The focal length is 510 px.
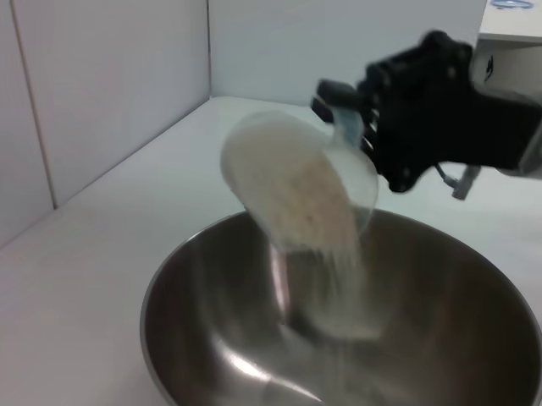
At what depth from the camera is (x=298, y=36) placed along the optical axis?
0.78 m

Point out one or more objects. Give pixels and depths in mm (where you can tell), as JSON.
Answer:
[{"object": "cup", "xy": [255, 153]}, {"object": "bowl", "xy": [204, 330], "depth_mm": 350}]

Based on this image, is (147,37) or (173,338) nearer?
(173,338)

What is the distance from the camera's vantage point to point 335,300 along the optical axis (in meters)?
0.40

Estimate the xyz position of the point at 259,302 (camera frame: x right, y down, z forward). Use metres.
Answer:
(-0.004, 0.074, 0.394)

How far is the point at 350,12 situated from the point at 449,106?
1.546 ft

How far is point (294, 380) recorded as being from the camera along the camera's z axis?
356 mm

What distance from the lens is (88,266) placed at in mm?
467

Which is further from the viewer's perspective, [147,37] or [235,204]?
[147,37]

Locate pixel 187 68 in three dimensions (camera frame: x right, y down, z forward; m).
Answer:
(-0.116, -0.203, 0.771)

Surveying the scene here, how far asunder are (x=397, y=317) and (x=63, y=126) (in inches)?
14.91

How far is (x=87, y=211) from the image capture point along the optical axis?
1.797ft

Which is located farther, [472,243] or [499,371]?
[472,243]

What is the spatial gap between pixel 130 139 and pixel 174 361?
1.358 ft

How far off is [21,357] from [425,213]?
40.4cm

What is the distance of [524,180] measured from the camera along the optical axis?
620mm

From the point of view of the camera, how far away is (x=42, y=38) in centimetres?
48.5

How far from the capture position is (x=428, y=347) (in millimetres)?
363
